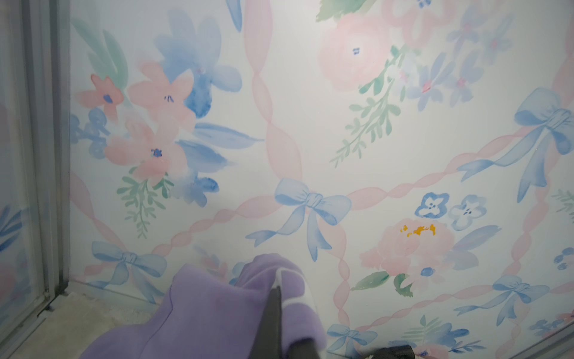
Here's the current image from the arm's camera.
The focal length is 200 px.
distance camera the spot at pixel 120,156
0.32 m
In this picture, how far from the camera is the spot at pixel 433,102?
0.30 m
In this picture, how far from the camera is the spot at pixel 104,206?
0.36 m
Camera distance of the spot at pixel 178,147?
0.31 m
Could you check which is nearer to the camera, the spot at pixel 188,153 or the spot at pixel 168,243?
The spot at pixel 188,153
Let me know the depth of the spot at pixel 516,237.
0.41 m
Tell me how far it is between the spot at pixel 178,147 and the spot at pixel 104,206.
0.18 m
